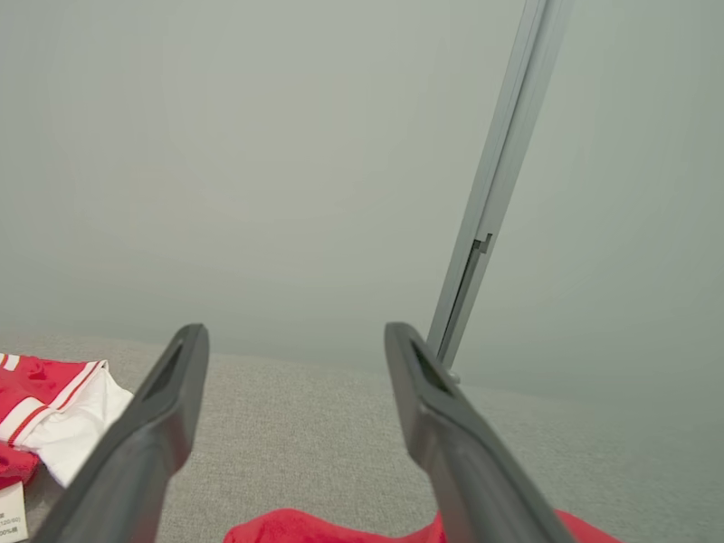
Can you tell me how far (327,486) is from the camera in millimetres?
308

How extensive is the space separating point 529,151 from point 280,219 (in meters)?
0.41

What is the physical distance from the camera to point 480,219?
2.505 feet

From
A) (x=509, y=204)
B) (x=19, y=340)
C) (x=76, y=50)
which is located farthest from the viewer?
(x=509, y=204)

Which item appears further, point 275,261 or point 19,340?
point 275,261

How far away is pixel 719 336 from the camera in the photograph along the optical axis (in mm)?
904

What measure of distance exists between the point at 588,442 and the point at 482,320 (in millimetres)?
380

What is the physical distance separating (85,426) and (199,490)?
0.276ft

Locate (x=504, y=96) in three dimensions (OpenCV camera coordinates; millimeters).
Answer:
(211, -263, 701)

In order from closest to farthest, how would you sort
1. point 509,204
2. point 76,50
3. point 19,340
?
1. point 19,340
2. point 76,50
3. point 509,204

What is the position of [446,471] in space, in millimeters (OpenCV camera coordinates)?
(13, 32, 73)

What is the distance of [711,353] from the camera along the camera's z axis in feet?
3.00

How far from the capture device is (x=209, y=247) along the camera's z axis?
69.7 centimetres

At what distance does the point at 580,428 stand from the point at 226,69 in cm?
62.6

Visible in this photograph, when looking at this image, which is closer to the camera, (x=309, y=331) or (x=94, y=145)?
(x=94, y=145)

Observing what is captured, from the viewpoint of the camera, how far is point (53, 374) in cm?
35.2

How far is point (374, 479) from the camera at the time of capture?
32.7 centimetres

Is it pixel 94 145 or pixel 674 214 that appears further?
pixel 674 214

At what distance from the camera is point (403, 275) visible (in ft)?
2.52

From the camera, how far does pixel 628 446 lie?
18.39 inches

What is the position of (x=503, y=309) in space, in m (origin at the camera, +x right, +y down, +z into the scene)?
(0.246, 0.068, 0.826)

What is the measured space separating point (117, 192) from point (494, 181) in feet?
1.94

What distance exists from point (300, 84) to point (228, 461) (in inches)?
20.73
